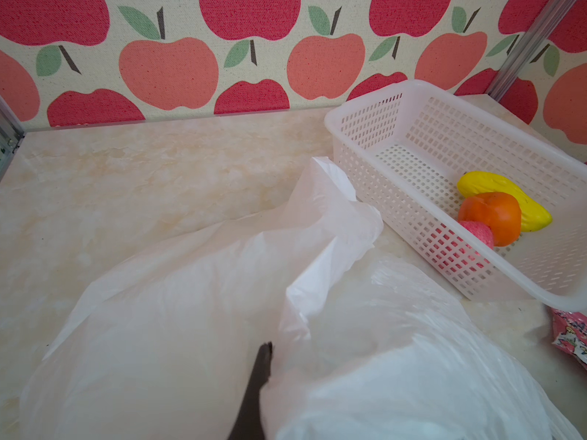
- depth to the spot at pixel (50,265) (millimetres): 305
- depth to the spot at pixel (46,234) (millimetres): 328
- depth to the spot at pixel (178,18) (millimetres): 425
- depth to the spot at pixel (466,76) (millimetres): 719
